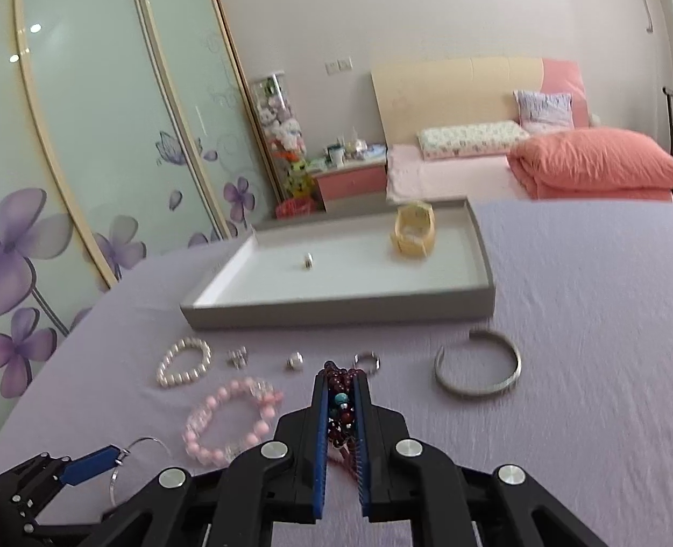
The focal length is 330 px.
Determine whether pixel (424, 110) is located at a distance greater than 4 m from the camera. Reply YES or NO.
NO
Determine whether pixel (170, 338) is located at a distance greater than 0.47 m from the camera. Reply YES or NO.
NO
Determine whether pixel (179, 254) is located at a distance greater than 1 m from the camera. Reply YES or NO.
NO
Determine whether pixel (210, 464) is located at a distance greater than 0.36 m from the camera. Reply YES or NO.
NO
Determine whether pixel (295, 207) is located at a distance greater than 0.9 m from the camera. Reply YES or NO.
YES
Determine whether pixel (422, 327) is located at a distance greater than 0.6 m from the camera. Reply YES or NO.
NO
